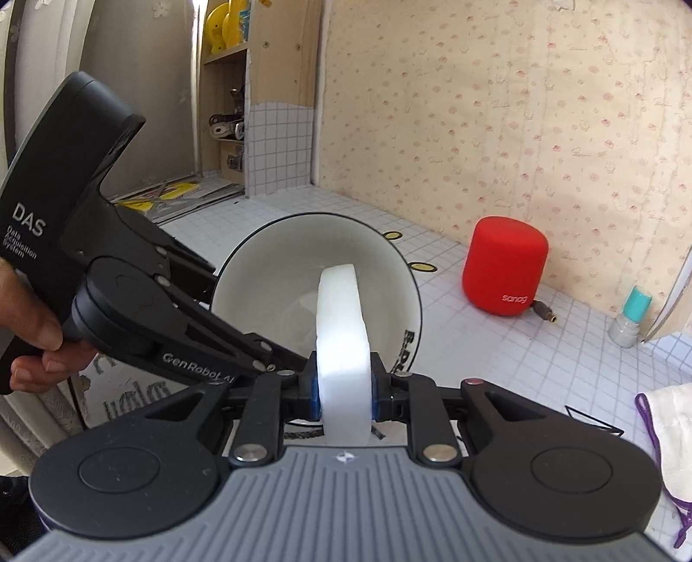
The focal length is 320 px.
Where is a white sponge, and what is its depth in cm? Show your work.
Location: (343, 342)
Edges: (316, 356), (370, 354)
Apparent size = sqrt((370 - 316)**2 + (356 - 354)**2) = 54 px
Real size ~ 1.6 cm
Depth = focal length * real size / apparent size = 320 * 1.6 / 54 = 9.5 cm
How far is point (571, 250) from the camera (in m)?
0.31
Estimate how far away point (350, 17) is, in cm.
38.5
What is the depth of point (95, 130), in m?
0.07
